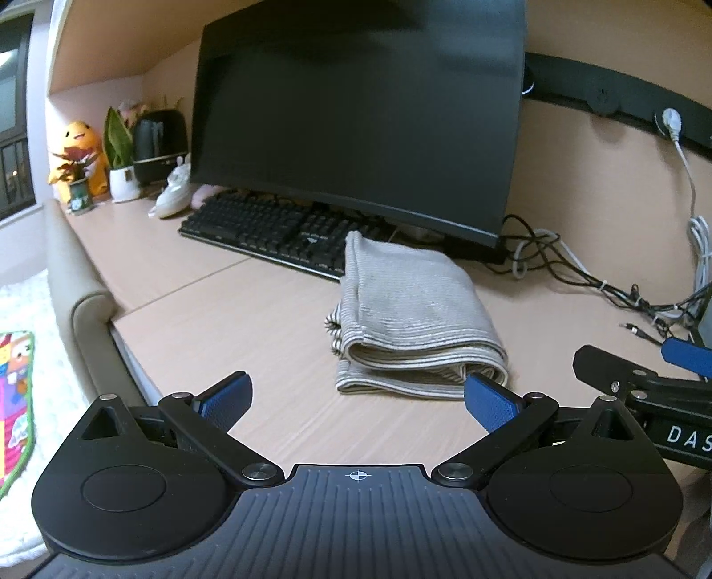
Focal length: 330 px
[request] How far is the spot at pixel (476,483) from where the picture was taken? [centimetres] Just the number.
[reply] 5.8
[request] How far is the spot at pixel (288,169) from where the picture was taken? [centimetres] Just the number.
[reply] 52.4
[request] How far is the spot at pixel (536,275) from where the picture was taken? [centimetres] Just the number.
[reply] 50.5
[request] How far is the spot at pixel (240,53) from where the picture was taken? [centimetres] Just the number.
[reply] 49.7
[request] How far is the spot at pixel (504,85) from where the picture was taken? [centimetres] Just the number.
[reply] 29.6
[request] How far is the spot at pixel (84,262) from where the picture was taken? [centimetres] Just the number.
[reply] 41.1
